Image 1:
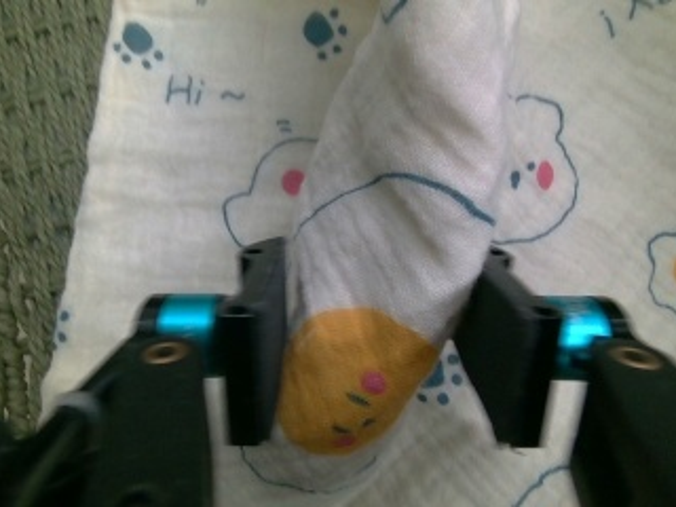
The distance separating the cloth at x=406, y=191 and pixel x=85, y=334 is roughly 120 mm.
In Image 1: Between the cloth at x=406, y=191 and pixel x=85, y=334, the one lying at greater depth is pixel x=85, y=334.
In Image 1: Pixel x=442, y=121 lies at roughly 88 mm from the camera.
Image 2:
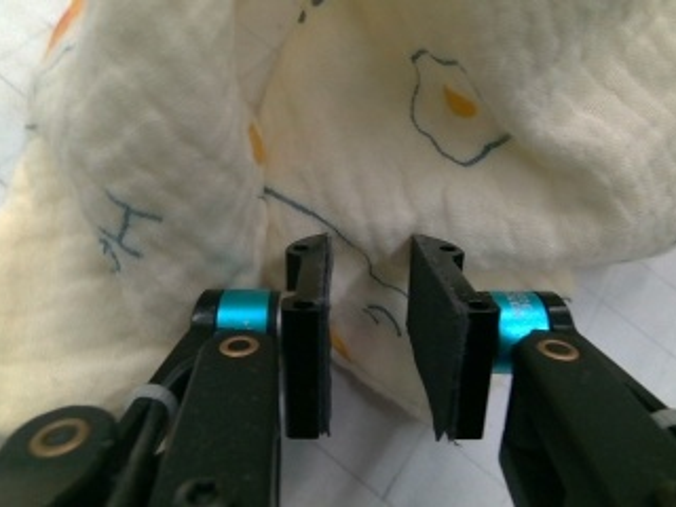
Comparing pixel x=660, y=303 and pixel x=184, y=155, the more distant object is pixel x=660, y=303.
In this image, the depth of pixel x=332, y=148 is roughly 107 mm.
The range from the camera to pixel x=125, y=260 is 80 mm.
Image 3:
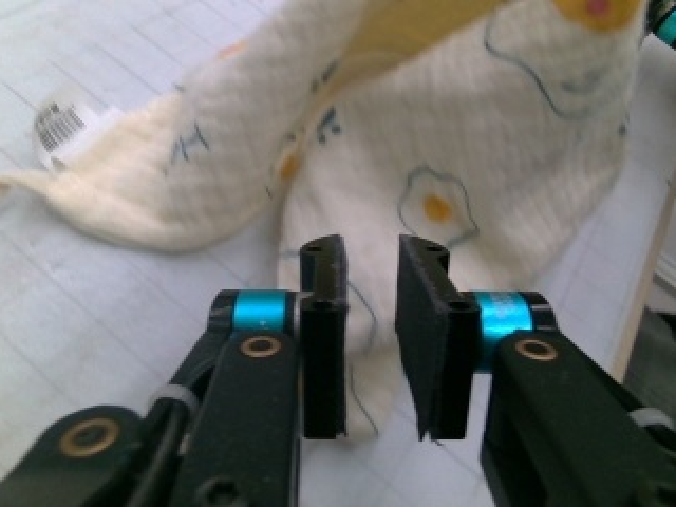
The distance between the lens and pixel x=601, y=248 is 210 mm.
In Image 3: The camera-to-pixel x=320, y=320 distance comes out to 75 mm.
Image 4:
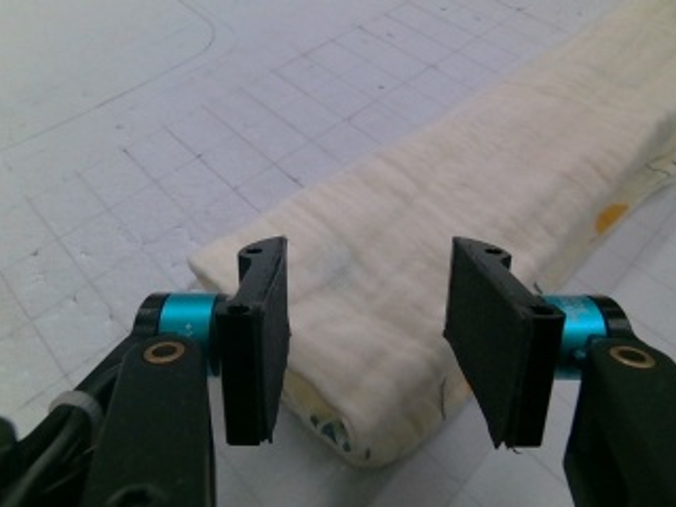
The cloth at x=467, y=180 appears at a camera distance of 163 mm.
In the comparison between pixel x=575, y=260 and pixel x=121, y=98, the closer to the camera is pixel x=575, y=260.
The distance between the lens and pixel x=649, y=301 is 153 mm.
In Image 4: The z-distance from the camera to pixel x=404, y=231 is 144 mm.
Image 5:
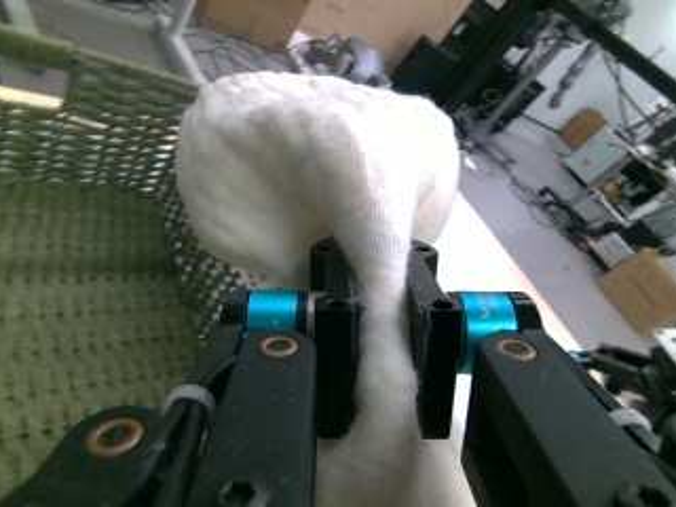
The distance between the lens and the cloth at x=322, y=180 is 106 mm.
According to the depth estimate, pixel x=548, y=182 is 4090 mm from the camera.
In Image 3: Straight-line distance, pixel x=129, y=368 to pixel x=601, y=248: 199 mm.
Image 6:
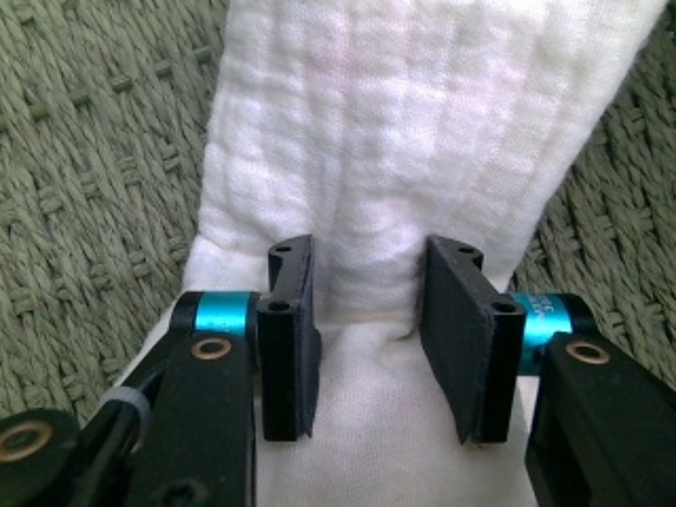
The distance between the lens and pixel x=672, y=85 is 119 mm.
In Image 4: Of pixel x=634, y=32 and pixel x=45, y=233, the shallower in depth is pixel x=45, y=233.
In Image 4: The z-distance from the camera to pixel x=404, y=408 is 117 mm.
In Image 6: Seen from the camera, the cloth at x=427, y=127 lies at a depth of 91 mm.
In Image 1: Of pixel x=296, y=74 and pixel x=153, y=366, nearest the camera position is pixel x=153, y=366.
